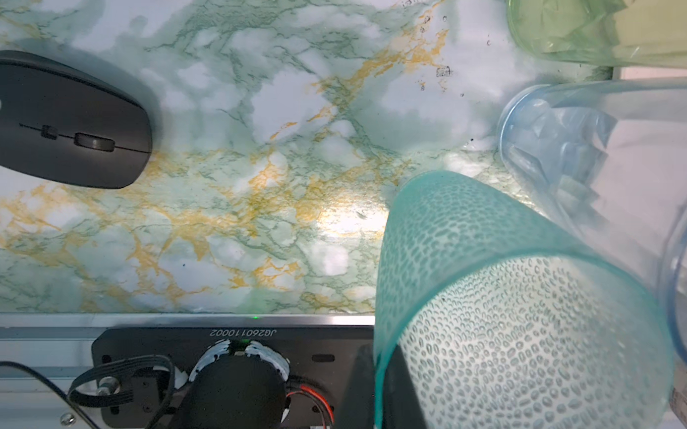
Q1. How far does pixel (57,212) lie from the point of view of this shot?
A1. roughly 23.5 cm

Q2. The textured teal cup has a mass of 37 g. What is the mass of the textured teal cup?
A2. The textured teal cup has a mass of 37 g.

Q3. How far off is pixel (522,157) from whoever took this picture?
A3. roughly 17.5 cm

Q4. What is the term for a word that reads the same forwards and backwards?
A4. Such a word is called a palindrome.

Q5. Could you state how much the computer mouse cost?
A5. The price of the computer mouse cannot be determined from the photo.

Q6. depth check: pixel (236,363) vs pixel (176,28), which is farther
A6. pixel (236,363)

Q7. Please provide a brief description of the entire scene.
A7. The photo shows a marble-patterned surface with a dark computer mouse on the left and several translucent cups on the right, including a textured teal one close to the camera. Along the bottom, there is a metallic strip and a black mechanical device with cables.

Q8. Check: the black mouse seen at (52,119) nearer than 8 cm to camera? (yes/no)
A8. no

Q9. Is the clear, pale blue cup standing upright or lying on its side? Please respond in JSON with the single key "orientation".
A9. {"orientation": "lying on its side"}

